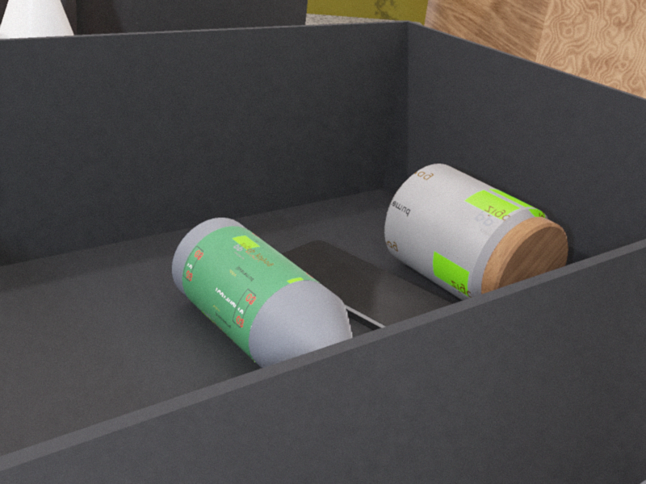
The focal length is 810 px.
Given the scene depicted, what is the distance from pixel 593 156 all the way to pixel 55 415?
42.3 cm

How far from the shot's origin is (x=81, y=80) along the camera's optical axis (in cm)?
57.6

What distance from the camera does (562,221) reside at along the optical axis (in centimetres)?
64.7

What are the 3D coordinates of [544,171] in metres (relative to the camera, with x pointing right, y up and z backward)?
(0.179, 0.057, -0.652)

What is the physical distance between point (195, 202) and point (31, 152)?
0.486 ft

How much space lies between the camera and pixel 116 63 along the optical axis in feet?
1.924

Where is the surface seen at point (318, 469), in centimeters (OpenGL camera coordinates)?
(-0.1, -7.5, -26.3)

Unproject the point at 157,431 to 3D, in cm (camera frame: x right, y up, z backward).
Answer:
(-4.3, -5.0, -21.2)

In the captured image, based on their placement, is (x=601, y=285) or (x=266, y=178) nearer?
(x=601, y=285)

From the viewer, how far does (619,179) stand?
59.9 centimetres

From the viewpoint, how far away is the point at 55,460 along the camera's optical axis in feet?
0.640

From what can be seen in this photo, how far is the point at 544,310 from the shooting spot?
31.0 centimetres

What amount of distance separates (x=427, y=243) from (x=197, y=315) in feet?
0.581

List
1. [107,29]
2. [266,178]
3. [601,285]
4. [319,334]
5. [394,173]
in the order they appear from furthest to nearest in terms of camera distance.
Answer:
[107,29] → [394,173] → [266,178] → [319,334] → [601,285]

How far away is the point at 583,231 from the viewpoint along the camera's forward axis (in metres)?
0.633

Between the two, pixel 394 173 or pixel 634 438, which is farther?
pixel 394 173

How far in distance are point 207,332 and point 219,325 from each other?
0.092ft

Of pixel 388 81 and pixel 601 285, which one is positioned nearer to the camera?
pixel 601 285

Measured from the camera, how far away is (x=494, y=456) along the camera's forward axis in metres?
0.336

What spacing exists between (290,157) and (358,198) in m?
0.095

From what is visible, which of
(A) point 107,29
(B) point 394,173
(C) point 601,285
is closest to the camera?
(C) point 601,285

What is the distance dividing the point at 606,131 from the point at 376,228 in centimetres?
21.8

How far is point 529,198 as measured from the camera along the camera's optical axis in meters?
0.669
